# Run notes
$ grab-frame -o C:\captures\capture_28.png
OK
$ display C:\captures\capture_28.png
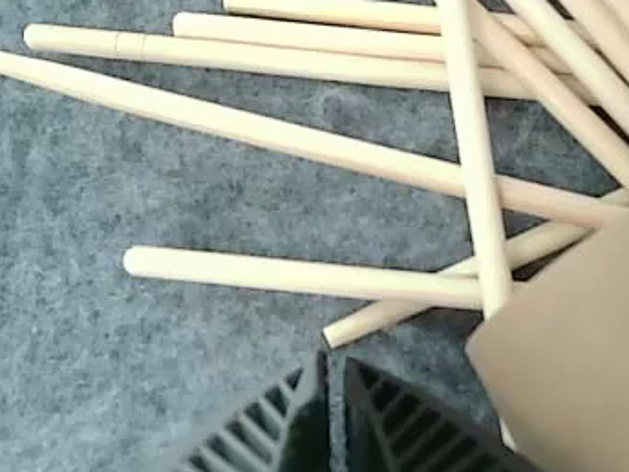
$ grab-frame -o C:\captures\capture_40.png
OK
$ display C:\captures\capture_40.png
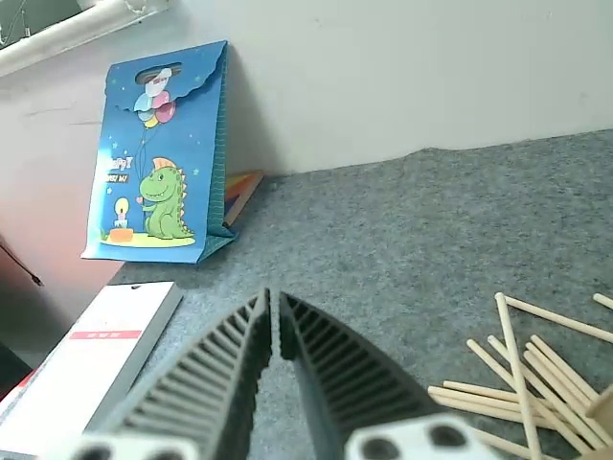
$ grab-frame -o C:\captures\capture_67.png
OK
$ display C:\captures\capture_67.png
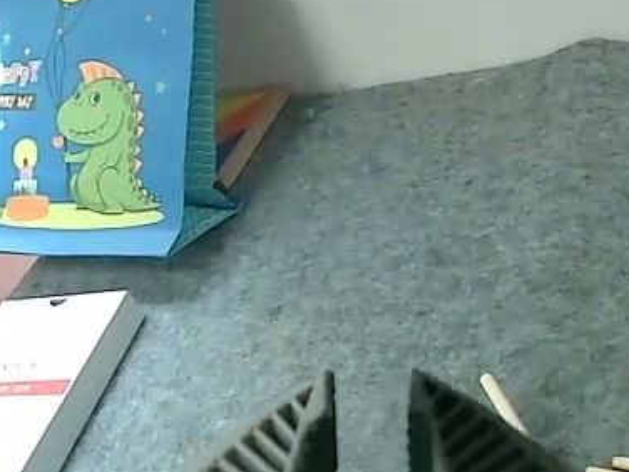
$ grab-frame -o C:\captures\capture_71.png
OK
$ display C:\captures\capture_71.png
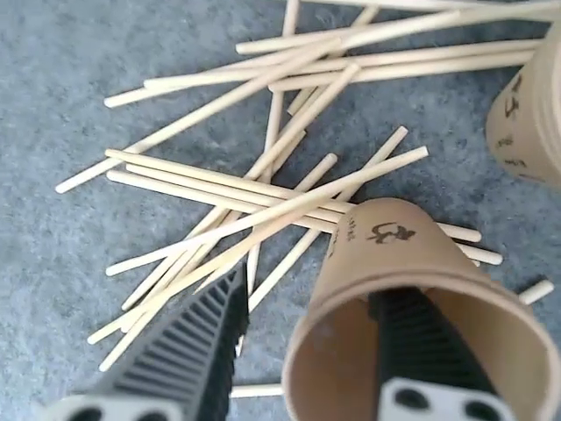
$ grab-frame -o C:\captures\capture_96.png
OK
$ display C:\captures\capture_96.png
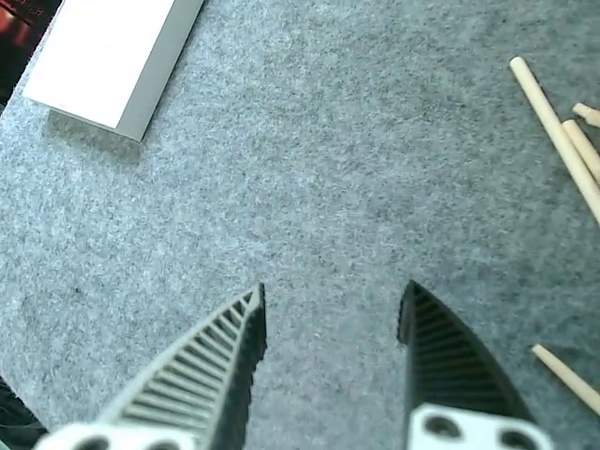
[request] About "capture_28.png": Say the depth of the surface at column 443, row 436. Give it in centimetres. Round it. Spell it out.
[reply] Eleven centimetres.
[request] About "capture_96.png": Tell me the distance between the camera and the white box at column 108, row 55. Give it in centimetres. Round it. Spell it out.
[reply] Twenty-seven centimetres.
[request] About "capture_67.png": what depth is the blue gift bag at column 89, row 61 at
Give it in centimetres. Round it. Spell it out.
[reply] Fifty-one centimetres.
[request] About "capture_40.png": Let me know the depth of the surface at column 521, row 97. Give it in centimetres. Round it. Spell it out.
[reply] Forty-five centimetres.
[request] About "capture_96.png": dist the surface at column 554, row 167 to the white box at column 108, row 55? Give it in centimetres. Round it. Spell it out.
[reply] Twenty-six centimetres.
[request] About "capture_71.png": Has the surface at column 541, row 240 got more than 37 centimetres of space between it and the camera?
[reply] No.
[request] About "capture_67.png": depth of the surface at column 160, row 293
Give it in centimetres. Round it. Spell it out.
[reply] Forty-eight centimetres.
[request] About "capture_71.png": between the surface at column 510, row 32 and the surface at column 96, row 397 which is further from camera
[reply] The surface at column 510, row 32.
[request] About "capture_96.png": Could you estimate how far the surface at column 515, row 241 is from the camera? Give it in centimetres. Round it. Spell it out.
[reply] Eighteen centimetres.
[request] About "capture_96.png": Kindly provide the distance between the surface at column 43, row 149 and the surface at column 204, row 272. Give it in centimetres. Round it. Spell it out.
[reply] Seventeen centimetres.
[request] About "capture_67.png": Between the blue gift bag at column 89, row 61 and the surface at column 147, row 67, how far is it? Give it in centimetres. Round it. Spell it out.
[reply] Five centimetres.
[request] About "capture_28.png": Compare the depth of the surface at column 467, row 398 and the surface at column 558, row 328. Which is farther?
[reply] The surface at column 467, row 398.
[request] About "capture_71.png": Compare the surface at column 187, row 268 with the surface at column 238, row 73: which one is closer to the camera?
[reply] The surface at column 238, row 73.
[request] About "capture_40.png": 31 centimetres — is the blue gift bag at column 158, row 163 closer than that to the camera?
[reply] No.
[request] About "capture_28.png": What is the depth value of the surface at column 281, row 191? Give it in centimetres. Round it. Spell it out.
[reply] Seventeen centimetres.
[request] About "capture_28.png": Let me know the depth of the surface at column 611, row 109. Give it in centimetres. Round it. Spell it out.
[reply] Fifteen centimetres.
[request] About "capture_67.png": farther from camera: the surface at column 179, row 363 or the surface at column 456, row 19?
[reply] The surface at column 456, row 19.
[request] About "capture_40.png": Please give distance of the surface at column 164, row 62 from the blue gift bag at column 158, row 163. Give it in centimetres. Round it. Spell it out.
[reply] Thirteen centimetres.
